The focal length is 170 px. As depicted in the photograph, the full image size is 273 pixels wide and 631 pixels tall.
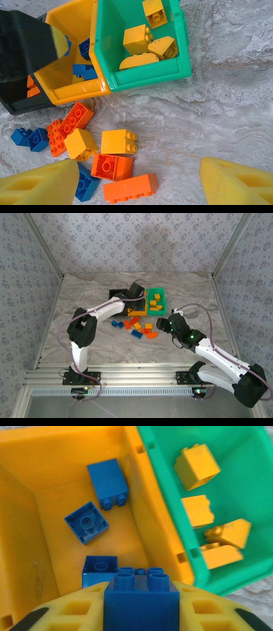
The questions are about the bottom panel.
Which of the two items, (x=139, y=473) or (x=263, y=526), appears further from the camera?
(x=263, y=526)

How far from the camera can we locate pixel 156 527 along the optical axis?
131 mm

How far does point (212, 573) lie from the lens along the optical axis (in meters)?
0.17

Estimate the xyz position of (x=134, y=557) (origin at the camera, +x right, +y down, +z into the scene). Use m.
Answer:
(-0.005, 0.033, 0.187)

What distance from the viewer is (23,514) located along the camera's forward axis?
140 millimetres

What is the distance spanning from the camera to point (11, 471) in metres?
0.14

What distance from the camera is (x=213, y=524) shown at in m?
0.21

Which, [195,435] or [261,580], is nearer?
[195,435]

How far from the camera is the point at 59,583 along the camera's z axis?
0.556 feet

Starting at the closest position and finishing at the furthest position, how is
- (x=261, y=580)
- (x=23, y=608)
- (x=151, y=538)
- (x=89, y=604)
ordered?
1. (x=89, y=604)
2. (x=23, y=608)
3. (x=151, y=538)
4. (x=261, y=580)

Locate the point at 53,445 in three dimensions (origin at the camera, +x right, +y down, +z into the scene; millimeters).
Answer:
(-66, -65, 129)

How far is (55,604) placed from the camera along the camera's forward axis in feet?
0.21

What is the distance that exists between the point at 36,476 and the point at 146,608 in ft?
0.51

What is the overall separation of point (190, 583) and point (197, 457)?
0.14m

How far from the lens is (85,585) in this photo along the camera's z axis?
145 mm

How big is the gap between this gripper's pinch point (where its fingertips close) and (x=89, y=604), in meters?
0.03

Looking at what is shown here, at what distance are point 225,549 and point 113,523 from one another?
0.12 m

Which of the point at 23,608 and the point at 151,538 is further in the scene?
the point at 151,538

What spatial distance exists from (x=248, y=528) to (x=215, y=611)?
151 mm

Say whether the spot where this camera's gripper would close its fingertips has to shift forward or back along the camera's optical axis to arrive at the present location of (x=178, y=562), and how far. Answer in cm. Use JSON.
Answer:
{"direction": "forward", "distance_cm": 2.4}

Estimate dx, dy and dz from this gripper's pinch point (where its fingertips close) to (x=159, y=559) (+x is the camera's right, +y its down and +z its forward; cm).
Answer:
(1.7, -0.7, 5.7)

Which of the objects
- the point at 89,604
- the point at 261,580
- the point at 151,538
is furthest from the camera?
the point at 261,580

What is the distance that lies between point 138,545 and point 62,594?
0.09m

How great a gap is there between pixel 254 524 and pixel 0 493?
23.7cm

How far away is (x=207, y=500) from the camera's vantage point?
179 millimetres

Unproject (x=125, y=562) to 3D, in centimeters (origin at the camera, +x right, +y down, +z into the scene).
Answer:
(-1.5, 3.8, 18.5)

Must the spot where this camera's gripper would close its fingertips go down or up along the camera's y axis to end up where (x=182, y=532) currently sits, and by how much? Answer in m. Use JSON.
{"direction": "up", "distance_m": 0.033}
